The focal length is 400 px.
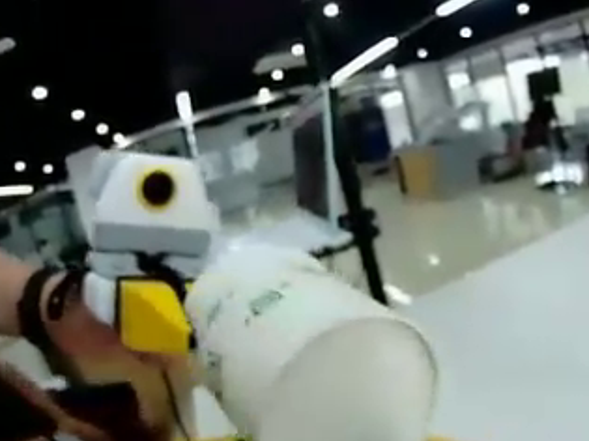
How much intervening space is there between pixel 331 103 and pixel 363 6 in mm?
4580

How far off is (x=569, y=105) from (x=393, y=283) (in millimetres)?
3842

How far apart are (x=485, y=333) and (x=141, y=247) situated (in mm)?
466

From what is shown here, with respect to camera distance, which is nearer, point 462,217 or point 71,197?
point 462,217

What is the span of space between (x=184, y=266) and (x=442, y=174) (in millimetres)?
5078

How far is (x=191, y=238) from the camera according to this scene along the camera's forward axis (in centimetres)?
25.1

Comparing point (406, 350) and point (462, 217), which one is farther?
point (462, 217)

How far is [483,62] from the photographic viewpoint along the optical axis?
4.85 meters

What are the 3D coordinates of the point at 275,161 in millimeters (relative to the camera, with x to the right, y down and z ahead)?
(-280, -879, 5873)

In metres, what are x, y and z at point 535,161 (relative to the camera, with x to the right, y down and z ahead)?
(3.040, -0.837, 4.369)

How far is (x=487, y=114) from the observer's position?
16.151 ft

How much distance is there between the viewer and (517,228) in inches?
124.65

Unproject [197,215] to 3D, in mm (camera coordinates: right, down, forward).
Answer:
(-63, -4, 252)

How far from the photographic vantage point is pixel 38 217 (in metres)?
5.28

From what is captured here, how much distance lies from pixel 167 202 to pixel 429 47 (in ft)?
19.32

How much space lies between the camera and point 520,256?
70.9 cm

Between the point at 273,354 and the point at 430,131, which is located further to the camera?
the point at 430,131

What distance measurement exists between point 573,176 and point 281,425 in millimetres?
5004

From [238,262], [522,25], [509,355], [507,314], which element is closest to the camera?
[238,262]

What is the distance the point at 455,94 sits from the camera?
5089 mm

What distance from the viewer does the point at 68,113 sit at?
4752mm

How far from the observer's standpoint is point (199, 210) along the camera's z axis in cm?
25.3

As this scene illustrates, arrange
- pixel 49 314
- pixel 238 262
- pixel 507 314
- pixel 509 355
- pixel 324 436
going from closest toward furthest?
pixel 324 436
pixel 238 262
pixel 49 314
pixel 509 355
pixel 507 314
